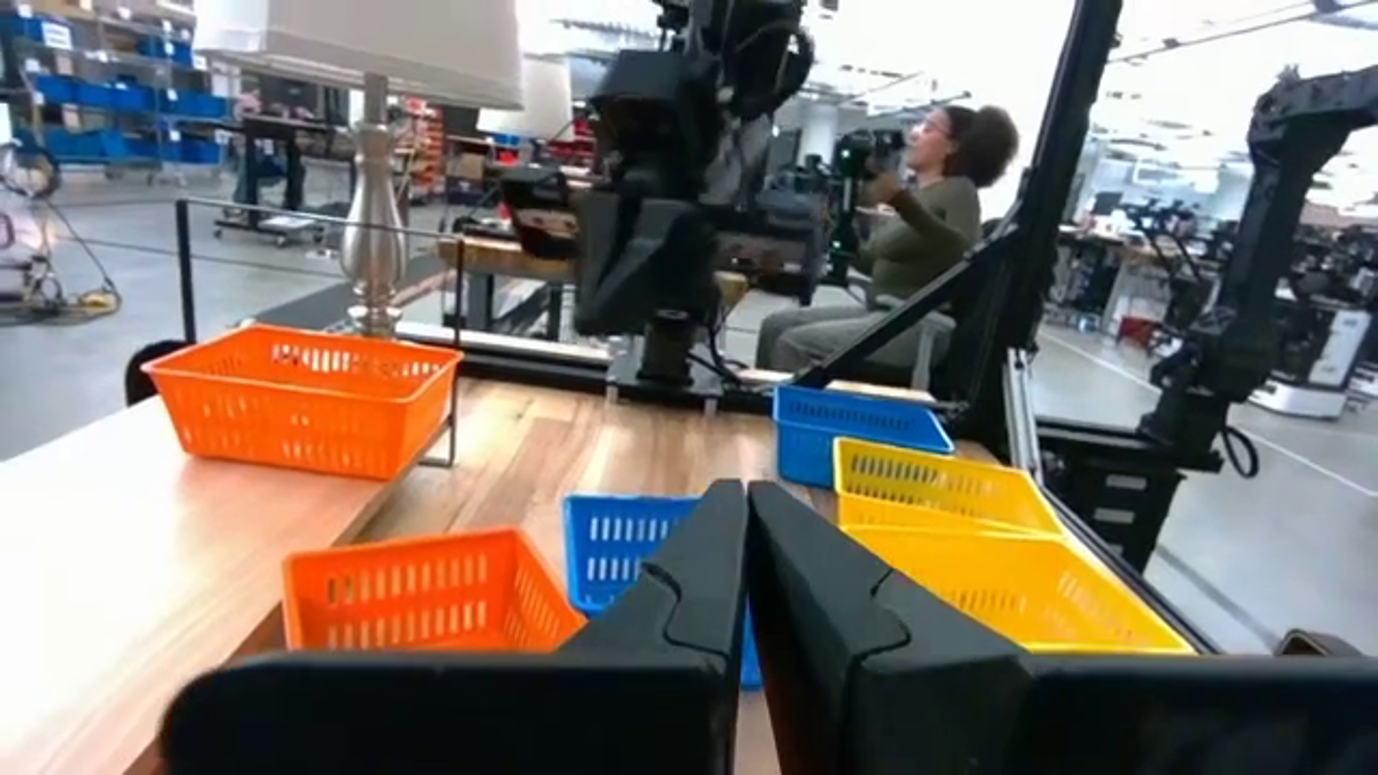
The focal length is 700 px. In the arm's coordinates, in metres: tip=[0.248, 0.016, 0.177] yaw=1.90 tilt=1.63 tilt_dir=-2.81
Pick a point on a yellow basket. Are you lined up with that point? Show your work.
Yellow basket: at (1021, 582)
Spot straight below the gripper: below the picture
Gap right in the picture ≈ 0.234 m
Gap up in the picture ≈ 0.309 m
Picture right, in the arm's axes = (cos(yaw), sin(yaw)) = (cos(1.90), sin(1.90)) = (-0.323, 0.946)
Picture up, in the arm's axes = (-sin(yaw), cos(yaw)) = (-0.946, -0.323)
Move = gap right × picture right + gap up × picture up = 0.234 × (-0.323, 0.946) + 0.309 × (-0.946, -0.323) = (-0.368, 0.122) m
Goal = tip + move = (0.248, 0.016) + (-0.368, 0.122) = (-0.120, 0.138) m
Length of the move = √((-0.368)² + 0.122²) = 0.388 m
Lined up (within 0.02 m)? 0.388 ≥ 0.02, so no
